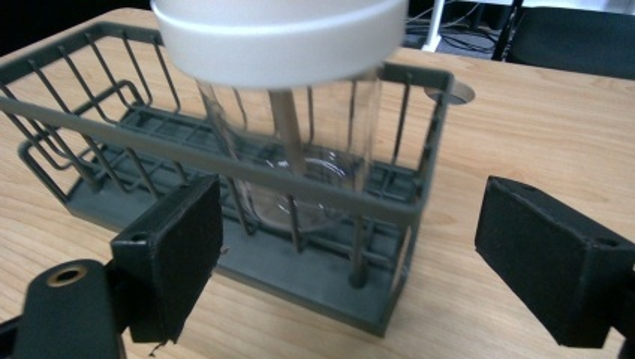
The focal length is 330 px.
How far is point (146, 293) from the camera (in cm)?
6.4
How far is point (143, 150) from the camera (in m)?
0.137
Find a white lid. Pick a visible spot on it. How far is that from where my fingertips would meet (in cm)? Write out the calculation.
Where the fingertips would meet: pixel (342, 198), depth ≈ 11.2 cm
White lid: pixel (261, 44), depth ≈ 8.2 cm
Forward = object depth - fingertip depth = 8.2 - 11.2 = -3.0 cm
Right of the fingertips ≈ -2.3 cm
Down from the fingertips ≈ -4.1 cm
Distance = √(forward² + right² + down²) = √((-3.0)² + (-2.3)² + (-4.1)²) = 5.6 cm
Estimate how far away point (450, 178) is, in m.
0.247
